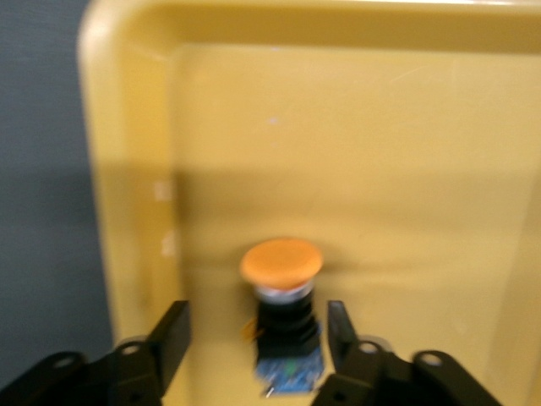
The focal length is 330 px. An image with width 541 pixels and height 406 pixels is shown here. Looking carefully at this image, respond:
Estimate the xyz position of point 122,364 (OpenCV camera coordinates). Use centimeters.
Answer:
(-4.8, 5.1, 10.4)

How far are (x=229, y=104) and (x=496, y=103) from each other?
5.08 inches

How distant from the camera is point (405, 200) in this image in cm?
17.0

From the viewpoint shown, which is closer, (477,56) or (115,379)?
(115,379)

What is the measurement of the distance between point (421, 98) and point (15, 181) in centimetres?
21.5

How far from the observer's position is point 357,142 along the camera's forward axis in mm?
163

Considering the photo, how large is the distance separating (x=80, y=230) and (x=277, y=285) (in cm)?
11.7

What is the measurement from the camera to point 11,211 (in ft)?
0.591

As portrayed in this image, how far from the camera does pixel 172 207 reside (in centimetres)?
17.0

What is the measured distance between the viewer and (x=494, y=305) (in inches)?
7.35

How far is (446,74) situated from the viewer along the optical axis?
0.153m

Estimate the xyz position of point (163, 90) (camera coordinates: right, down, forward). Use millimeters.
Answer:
(-51, -53, 152)

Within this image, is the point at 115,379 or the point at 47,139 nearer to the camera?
the point at 115,379

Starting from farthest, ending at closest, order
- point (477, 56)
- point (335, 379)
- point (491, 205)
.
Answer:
point (491, 205), point (477, 56), point (335, 379)

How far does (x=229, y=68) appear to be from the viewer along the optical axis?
0.504 feet

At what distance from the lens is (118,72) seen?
12.8cm

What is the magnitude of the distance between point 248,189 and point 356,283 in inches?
3.18

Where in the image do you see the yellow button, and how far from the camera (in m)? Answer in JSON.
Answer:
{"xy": [281, 316], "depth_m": 0.159}
